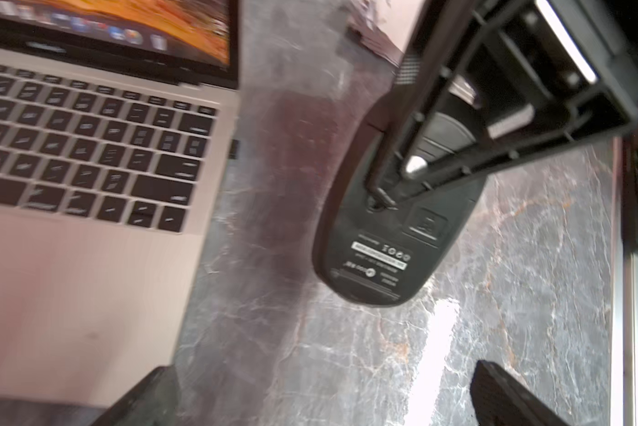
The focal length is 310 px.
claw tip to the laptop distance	26.5 cm.
